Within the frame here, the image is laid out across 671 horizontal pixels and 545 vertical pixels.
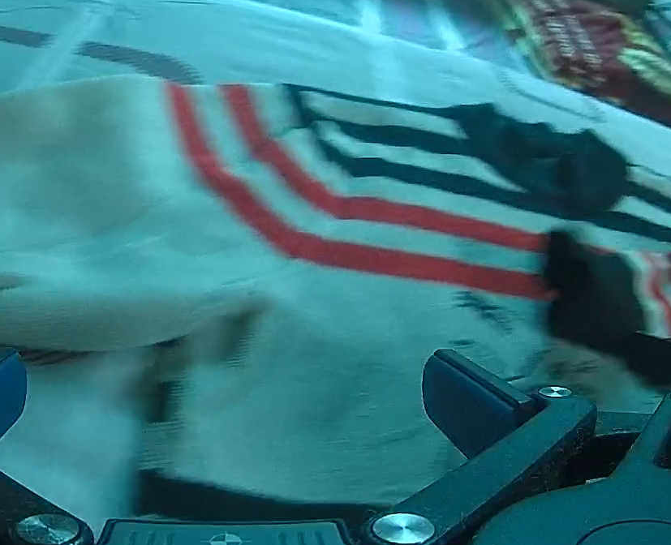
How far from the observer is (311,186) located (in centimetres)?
31.9

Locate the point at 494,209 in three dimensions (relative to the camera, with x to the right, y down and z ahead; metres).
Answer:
(0.096, -0.036, 0.355)

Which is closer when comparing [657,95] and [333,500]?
[333,500]

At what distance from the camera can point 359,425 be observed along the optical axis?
0.226 metres

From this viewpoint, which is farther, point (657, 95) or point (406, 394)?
point (657, 95)

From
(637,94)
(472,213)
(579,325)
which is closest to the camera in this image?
(579,325)

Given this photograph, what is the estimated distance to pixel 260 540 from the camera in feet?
0.213

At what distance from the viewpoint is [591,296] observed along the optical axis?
294 mm

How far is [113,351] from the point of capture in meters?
0.219

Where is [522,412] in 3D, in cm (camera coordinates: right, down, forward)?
(3.5, 2.6, 10.6)

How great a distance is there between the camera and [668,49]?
1.541 m

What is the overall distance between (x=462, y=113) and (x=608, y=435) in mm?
350

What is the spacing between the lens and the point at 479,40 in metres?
1.426

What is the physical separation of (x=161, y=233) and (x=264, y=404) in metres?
0.094

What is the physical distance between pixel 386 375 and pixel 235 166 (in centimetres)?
13.7

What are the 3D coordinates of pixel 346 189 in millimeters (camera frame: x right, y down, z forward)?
(6, -44, 325)

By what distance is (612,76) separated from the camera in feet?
4.130

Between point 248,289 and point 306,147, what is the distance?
0.123 metres

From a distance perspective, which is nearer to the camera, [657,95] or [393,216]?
[393,216]

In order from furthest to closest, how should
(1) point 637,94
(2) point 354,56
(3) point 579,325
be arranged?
(1) point 637,94 → (2) point 354,56 → (3) point 579,325

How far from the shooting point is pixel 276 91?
364 millimetres

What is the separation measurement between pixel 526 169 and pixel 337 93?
0.138 meters

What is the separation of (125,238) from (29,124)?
93mm
